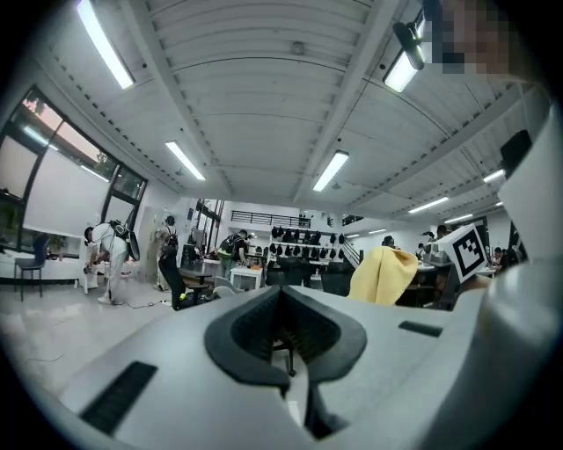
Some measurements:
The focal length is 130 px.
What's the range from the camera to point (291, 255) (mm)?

3246 mm.

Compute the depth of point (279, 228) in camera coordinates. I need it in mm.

3321 mm.

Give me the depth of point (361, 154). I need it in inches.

77.1 in.

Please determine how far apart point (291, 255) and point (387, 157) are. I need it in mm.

2920 mm.

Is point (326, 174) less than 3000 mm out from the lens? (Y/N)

Y.

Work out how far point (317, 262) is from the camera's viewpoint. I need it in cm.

317.1 cm.

